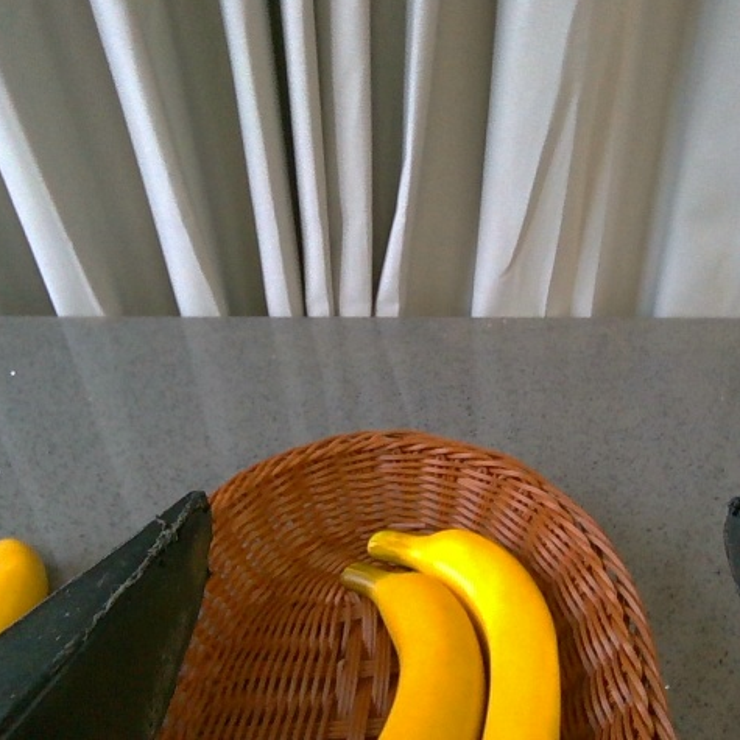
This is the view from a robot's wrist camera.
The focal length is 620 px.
the wicker basket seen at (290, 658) L/R of the fingertips - Left
end effector to the wicker basket axial - 124 mm
fingers to the yellow banana seen at (440, 686) forward along the gripper's pointing direction - 83 mm
